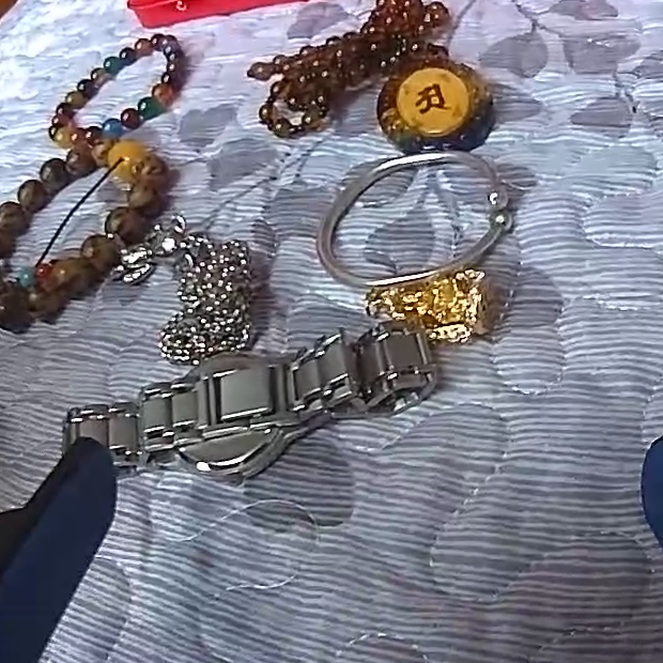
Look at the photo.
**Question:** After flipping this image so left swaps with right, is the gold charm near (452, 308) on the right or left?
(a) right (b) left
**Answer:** b

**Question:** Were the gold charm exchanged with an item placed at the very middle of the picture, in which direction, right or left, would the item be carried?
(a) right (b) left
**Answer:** a

